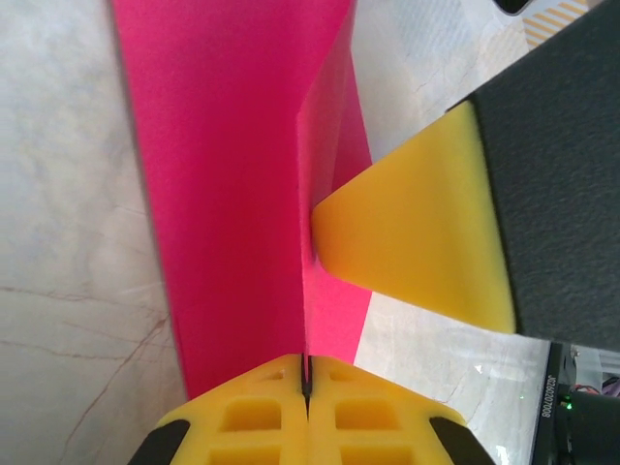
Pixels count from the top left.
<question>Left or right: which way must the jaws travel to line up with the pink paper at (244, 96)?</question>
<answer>Left</answer>
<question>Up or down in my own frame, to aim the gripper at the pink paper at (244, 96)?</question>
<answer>Up</answer>
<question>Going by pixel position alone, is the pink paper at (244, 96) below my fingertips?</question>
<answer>No</answer>
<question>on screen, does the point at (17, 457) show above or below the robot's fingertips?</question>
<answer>Below</answer>
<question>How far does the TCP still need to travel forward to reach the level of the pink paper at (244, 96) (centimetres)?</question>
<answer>4.0 centimetres</answer>
